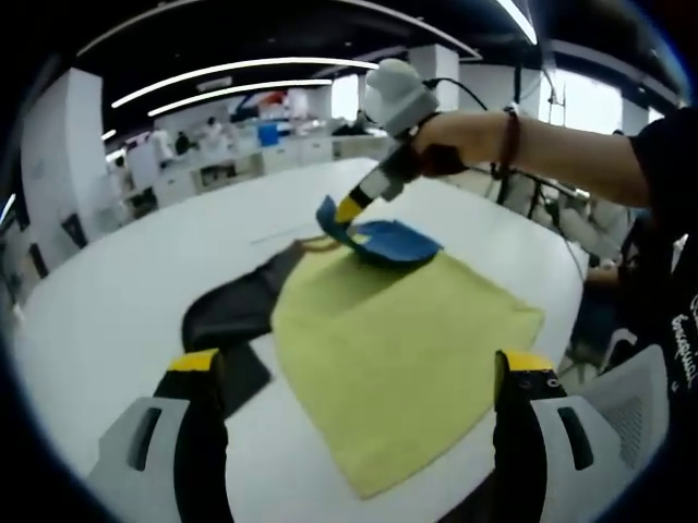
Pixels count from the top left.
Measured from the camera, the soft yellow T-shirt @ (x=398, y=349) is 268 millimetres away.
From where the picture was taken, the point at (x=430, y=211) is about 608 millimetres away.
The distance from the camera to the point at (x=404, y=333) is 286 millimetres.
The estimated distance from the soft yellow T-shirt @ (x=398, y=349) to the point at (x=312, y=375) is 109 millimetres.
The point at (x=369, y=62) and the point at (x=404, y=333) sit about 6619 millimetres from each other.
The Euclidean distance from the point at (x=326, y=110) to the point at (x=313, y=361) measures 7097 millimetres.
